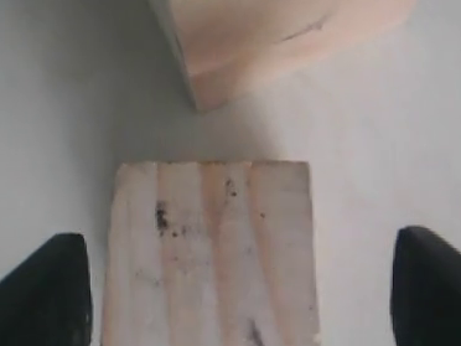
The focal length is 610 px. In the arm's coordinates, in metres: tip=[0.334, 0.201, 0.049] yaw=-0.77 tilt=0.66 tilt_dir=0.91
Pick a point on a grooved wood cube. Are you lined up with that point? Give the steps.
Grooved wood cube: pixel (212, 270)
Going straight down, the gripper lands at: (246, 279)
Offset right in the picture ≈ -0.008 m
Offset up in the picture ≈ 0.002 m
Picture right, in the arm's axes = (cos(yaw), sin(yaw)) = (cos(-0.77), sin(-0.77)) = (0.718, -0.696)
Picture up, in the arm's axes = (-sin(yaw), cos(yaw)) = (0.696, 0.718)
Move = offset right × picture right + offset up × picture up = -0.008 × (0.718, -0.696) + 0.002 × (0.696, 0.718) = (-0.004, 0.007) m
Target = tip + move = (0.334, 0.201) + (-0.004, 0.007) = (0.330, 0.208) m
Distance to move = √((-0.004)² + 0.007²) = 0.008 m
Lined up (within 0.02 m)? 0.008 < 0.02, so yes
